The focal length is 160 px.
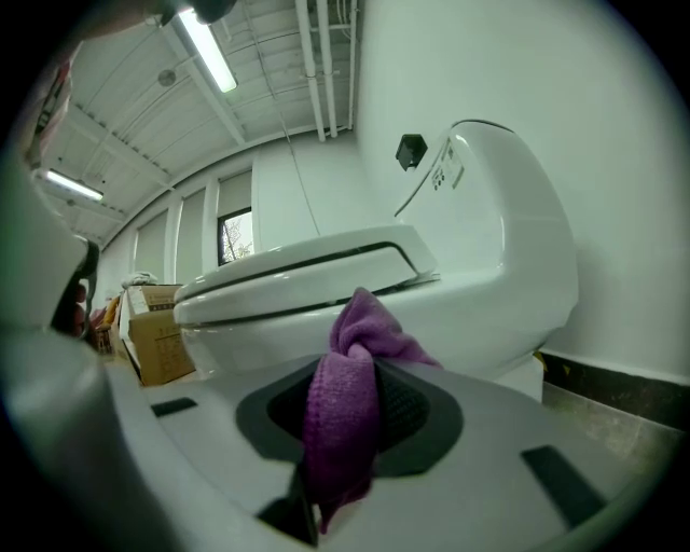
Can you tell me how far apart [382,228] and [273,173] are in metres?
2.494

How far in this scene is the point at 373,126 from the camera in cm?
121.3

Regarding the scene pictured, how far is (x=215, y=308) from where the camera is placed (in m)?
0.127

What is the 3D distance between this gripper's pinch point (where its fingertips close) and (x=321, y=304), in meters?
0.040

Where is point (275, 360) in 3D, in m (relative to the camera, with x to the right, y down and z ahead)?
(-0.065, 0.075, 0.124)

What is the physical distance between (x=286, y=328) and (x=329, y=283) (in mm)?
51

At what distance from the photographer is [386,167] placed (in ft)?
4.041

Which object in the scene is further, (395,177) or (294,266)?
(395,177)

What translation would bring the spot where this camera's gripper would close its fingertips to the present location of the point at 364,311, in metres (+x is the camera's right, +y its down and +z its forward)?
(0.017, -0.028, 0.003)

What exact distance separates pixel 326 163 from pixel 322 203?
2.066 feet

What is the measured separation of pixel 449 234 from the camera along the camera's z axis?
24.7 cm

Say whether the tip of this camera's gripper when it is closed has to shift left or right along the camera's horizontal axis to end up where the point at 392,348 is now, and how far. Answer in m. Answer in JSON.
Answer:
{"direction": "right", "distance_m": 0.035}

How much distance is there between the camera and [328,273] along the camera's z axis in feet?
0.445

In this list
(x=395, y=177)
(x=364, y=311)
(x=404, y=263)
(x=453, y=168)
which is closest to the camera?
(x=364, y=311)

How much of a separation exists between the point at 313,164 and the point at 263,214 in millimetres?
940

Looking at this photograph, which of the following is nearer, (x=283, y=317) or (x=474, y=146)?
(x=283, y=317)

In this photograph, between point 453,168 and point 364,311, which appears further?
point 453,168

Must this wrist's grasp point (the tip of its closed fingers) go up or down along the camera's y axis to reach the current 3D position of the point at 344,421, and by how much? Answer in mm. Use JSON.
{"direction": "down", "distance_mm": 21}

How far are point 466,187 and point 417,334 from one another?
211 millimetres

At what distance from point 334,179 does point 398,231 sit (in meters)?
2.096

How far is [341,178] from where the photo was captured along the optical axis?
189.4 cm

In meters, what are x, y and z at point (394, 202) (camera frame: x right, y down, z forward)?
(0.371, -0.611, 1.289)

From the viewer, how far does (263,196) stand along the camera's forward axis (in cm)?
189.9

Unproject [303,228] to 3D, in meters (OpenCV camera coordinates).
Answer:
(-0.551, -0.547, 1.846)

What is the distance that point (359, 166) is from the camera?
1901mm

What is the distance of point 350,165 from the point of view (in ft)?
6.266

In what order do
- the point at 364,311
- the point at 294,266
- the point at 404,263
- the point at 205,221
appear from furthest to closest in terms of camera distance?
the point at 205,221 → the point at 404,263 → the point at 294,266 → the point at 364,311
